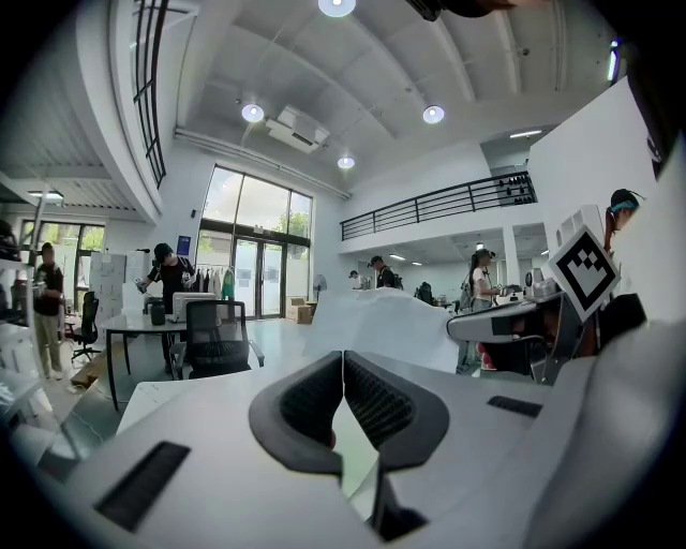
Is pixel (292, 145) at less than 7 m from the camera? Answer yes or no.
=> yes
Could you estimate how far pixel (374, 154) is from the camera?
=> 5.44 m
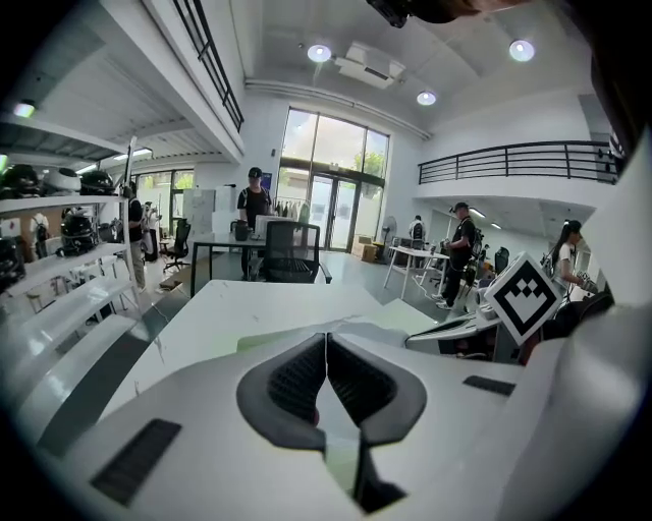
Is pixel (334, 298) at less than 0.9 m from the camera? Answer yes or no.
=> yes
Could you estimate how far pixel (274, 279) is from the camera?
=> 1.37 m
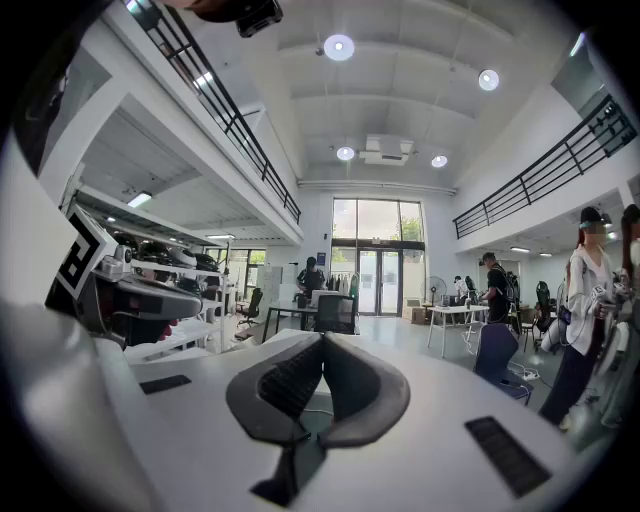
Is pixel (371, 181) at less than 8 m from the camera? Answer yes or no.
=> yes
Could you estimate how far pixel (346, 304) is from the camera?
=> 2.01 m
